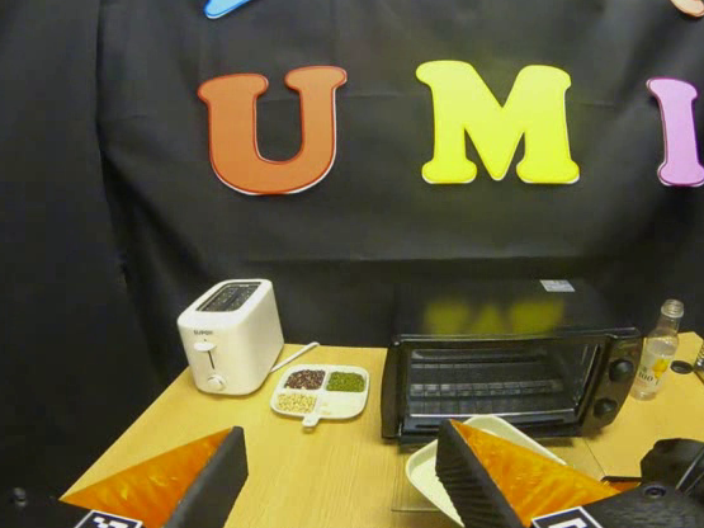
the white toaster at (230,335) → the small bottle at (657,348) length: 685mm.
the white toaster at (230,335) z distance from camera: 600mm.
the point at (357,201) vs the divided snack dish at (322,390) closest: The divided snack dish at (322,390).
Euclidean the black electric oven at (505,373)–the divided snack dish at (322,390): 300mm.
the black electric oven at (505,373) distance from viewpoint: 597mm.
the point at (203,434) to the point at (398,94) dist: 793mm.
closer one (the point at (143,262), the small bottle at (657,348)): The small bottle at (657,348).
